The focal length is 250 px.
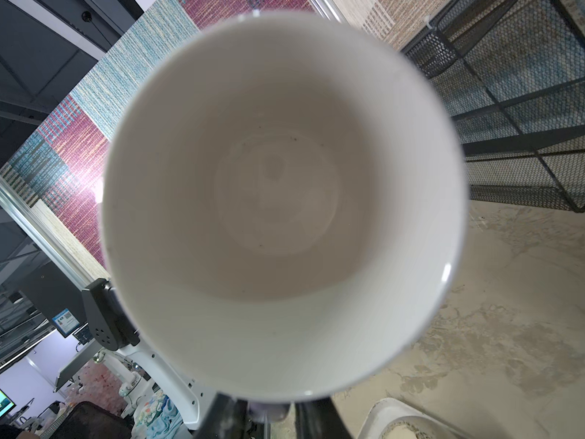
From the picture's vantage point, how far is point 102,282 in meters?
0.35

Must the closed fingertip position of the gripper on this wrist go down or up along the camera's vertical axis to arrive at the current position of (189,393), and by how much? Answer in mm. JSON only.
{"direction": "down", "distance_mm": 241}

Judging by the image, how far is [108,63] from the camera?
64.5 centimetres

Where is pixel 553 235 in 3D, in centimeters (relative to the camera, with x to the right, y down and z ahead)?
(43.1, 2.5, 45.1)

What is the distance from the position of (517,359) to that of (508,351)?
14 mm

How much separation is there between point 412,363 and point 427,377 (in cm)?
3.5

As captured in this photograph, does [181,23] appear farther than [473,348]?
Yes

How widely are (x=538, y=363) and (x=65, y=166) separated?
1.08m

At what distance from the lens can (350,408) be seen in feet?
1.48

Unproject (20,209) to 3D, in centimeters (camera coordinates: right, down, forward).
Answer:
(-81.1, -2.8, 66.5)

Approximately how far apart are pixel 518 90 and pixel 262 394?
0.61 m

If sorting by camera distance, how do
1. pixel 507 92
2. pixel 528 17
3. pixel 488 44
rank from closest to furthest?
pixel 528 17
pixel 488 44
pixel 507 92

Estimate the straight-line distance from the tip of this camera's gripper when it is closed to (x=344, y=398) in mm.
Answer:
470

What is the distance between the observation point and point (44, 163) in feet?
2.19

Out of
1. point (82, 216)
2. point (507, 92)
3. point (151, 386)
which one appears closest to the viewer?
point (507, 92)

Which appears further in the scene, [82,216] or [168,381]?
[82,216]

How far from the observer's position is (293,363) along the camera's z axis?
0.245 feet

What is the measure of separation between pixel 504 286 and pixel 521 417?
19.3 centimetres

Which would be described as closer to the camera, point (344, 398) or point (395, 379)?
point (395, 379)

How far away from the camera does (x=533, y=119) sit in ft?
1.52

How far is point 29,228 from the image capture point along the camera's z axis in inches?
26.16

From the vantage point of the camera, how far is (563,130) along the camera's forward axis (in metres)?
0.44

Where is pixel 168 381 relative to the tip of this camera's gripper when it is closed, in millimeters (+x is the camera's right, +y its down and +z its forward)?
(-208, 214, 321)

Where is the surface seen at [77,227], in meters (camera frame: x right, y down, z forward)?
(-0.663, 0.022, 0.703)

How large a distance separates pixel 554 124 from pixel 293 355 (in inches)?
23.42

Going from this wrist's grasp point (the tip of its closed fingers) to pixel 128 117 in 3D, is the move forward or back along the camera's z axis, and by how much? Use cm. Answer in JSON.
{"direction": "back", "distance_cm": 4.1}

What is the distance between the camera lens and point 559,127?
1.445ft
